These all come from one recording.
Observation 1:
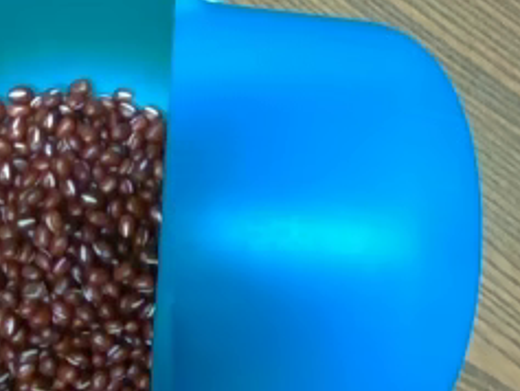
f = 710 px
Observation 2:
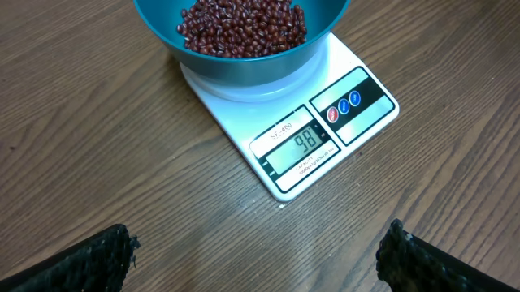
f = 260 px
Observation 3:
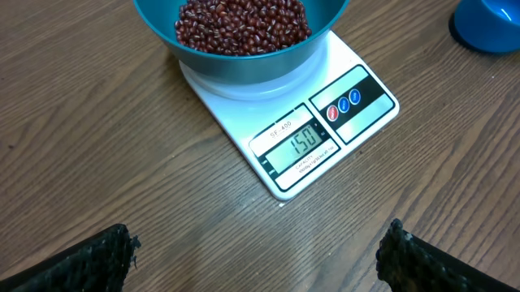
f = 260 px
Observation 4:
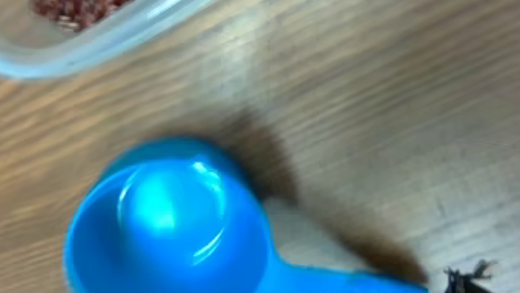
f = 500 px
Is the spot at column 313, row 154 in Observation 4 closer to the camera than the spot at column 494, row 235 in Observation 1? yes
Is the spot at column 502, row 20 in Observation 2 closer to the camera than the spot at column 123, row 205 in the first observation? no
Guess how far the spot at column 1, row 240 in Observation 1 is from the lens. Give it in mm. 214 mm
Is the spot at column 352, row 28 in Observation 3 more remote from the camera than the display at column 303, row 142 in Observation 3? yes
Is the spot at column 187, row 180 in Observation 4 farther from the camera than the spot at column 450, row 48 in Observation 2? no
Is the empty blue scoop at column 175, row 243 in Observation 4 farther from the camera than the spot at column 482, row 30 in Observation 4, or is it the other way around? the empty blue scoop at column 175, row 243 in Observation 4
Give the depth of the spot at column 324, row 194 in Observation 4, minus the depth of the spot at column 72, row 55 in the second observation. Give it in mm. -46 mm
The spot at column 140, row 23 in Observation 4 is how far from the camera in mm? 167 mm
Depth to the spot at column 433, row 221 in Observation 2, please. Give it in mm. 233 mm
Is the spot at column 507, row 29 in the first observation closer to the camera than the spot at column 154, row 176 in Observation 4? no
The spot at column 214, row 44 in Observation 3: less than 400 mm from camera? yes
